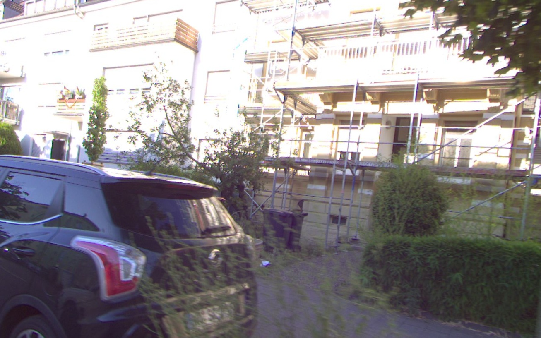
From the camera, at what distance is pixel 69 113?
70.3 ft

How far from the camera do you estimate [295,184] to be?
15796 mm

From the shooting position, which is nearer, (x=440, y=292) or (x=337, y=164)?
(x=440, y=292)

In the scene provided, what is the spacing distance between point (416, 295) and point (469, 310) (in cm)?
72

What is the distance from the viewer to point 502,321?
17.7 feet

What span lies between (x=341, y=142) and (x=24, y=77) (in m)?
22.7

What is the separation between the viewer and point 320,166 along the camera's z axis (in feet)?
42.4

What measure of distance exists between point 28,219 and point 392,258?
4.90 metres

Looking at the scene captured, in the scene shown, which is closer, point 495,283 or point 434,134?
point 495,283

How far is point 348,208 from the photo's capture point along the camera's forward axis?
12682 mm

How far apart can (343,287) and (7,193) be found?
17.8 ft

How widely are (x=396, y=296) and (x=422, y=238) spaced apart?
185 cm

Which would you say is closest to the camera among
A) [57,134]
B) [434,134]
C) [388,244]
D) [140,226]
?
[140,226]

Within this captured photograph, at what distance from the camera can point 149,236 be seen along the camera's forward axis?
93.2 inches

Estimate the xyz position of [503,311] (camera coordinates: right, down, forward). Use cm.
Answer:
(313, 185, 537)

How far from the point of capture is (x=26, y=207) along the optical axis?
3022mm

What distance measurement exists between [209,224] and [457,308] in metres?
4.39

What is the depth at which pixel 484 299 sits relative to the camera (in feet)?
17.9

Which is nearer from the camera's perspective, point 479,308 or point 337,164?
point 479,308

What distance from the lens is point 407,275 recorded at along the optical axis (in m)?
6.02

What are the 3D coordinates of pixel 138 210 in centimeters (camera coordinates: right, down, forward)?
(-85, 26, 261)

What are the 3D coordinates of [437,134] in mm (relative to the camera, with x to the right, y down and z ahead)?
(4764, -918, 11806)

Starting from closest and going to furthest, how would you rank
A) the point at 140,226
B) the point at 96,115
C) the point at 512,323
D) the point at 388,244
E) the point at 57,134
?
the point at 140,226
the point at 512,323
the point at 388,244
the point at 96,115
the point at 57,134
